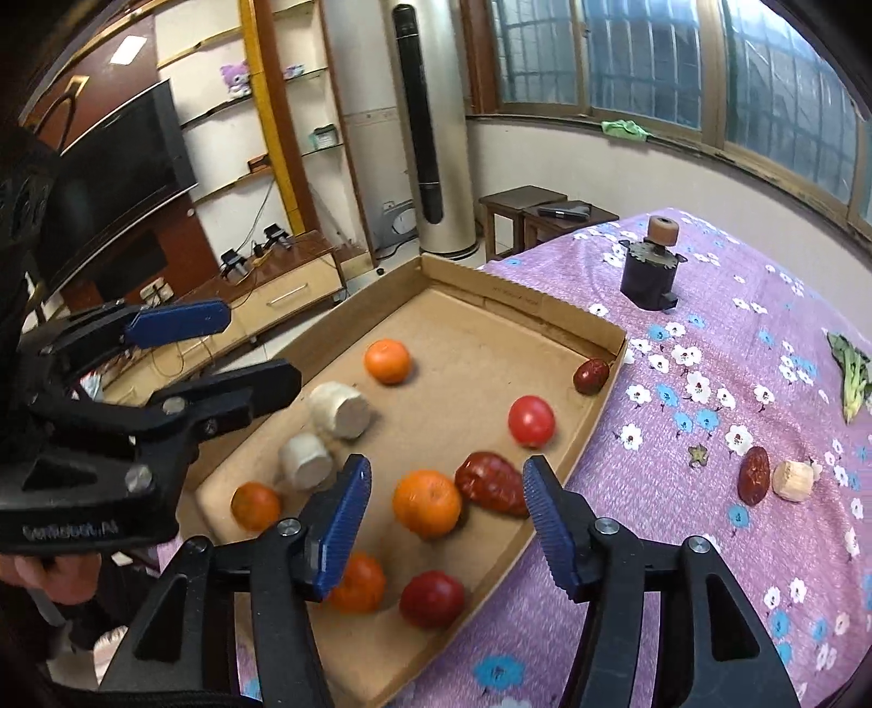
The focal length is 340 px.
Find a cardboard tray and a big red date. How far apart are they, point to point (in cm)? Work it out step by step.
Cardboard tray: at (550, 313), depth ≈ 25.3 cm
Big red date: at (490, 481), depth ≈ 16.9 cm
Gap across the image ≈ 12.0 cm
Depth gap = 25.3 − 16.9 = 8.4 cm
Straight-line distance = √(gap across the image² + depth gap²) = √(12.0² + 8.4²) = 14.6 cm
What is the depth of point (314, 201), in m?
1.68
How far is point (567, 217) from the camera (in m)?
1.16
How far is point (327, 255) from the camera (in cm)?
153.6
